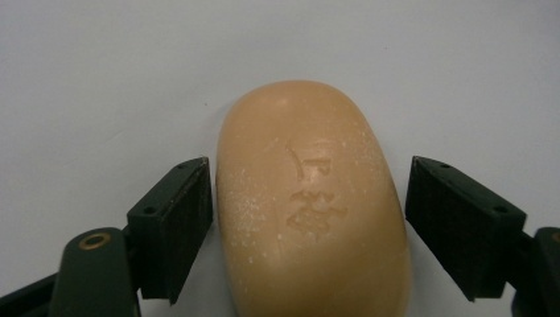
Input: Quick sanity check: point [305, 215] more than 2in out from the camera? Write 1 for yes and 0 for no.
Output: 1
Input: Distance of point [23, 16] from camera < 2in? Write 1 for yes and 0 for no.
Output: 0
Input: Between point [531, 160] and point [272, 270], which is further from where the shot was taken?
Output: point [531, 160]
